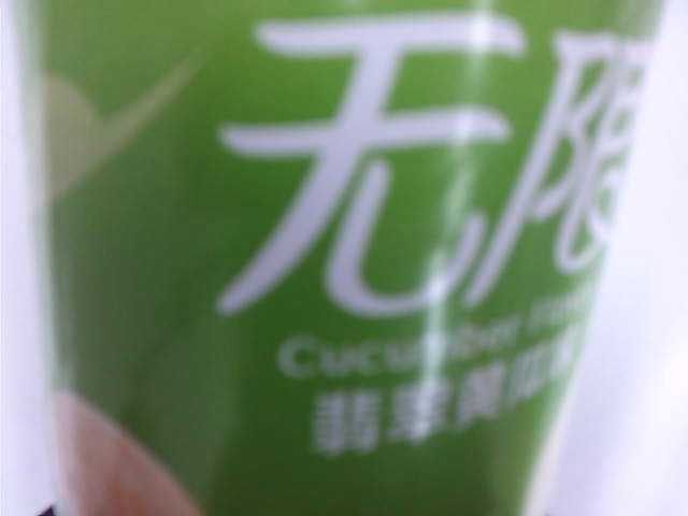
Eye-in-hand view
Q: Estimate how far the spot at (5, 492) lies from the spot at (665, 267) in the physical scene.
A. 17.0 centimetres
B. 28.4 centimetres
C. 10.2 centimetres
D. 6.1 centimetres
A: A.
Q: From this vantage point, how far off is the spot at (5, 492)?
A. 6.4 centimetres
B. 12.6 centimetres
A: B.
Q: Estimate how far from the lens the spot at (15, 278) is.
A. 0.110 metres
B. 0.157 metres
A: A.
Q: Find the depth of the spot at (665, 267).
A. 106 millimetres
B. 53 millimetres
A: A.
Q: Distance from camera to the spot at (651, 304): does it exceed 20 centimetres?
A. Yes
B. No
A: B.
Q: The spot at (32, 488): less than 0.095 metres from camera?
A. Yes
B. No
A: B.
